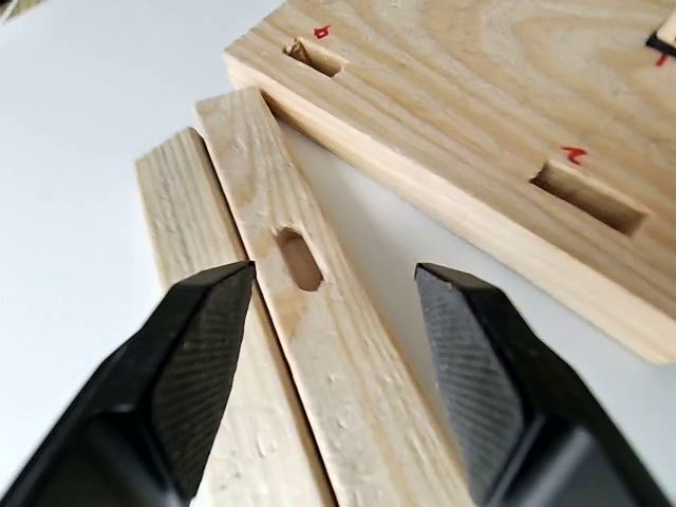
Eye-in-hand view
How much more distant from the viewpoint is the spot at column 370, row 232 than the slotted leg near column 317, row 350?

36 mm

Work out how far the spot at column 607, row 69 is from the slotted leg near column 317, row 350.

167 mm

Depth to the spot at column 264, row 31, please.

177 mm

Find out if the spot at column 281, row 207 is farther than 300 mm from the camera

no

Depth to the spot at column 318, row 26, please.

172 mm

Depth estimate for the spot at column 607, row 69, please.

133 mm

how far is the spot at column 370, row 232 from the spot at column 281, row 207 in real life

43 mm

The spot at column 264, row 31 to the spot at column 232, row 459, how far?

207 mm

